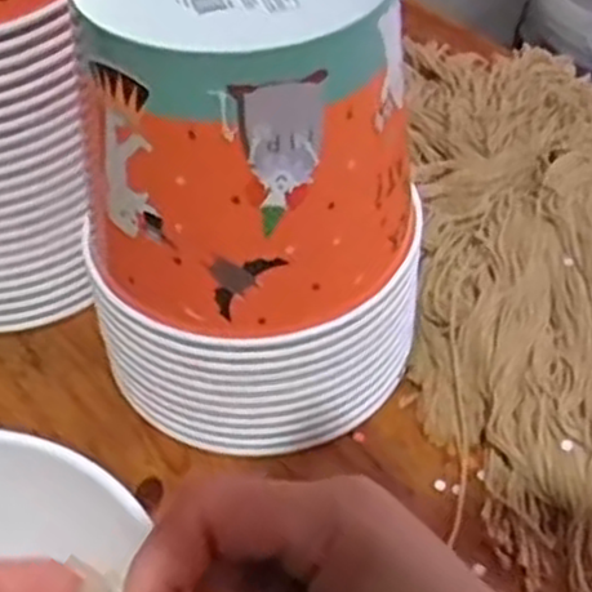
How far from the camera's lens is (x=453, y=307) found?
0.46 meters

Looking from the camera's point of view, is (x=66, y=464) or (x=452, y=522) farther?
(x=452, y=522)

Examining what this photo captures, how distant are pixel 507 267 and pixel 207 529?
0.911 feet

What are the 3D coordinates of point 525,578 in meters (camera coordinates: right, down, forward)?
(0.098, 0.119, 0.400)

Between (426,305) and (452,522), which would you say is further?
(426,305)

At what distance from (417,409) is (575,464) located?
0.08 meters

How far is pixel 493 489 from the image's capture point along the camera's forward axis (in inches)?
16.62

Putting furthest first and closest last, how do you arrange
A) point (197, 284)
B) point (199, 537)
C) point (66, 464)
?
point (197, 284) → point (66, 464) → point (199, 537)

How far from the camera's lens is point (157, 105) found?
1.059 ft

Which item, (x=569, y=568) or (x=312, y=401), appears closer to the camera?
(x=569, y=568)

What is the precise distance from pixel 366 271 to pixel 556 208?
15.6cm

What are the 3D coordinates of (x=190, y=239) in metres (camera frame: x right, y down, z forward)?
(-0.042, -0.023, 0.359)

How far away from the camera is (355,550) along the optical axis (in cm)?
24.7

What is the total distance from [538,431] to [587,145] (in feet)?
0.62

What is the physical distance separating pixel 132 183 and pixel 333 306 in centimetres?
10.1

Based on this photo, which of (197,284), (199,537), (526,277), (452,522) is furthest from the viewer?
(526,277)

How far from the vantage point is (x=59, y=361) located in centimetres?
49.0

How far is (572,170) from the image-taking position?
0.51 metres

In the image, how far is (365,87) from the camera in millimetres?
340

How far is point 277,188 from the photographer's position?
34.3 cm

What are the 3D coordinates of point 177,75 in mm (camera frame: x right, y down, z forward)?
(-42, -78, 312)

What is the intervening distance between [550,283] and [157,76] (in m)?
0.25

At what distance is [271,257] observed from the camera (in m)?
0.36
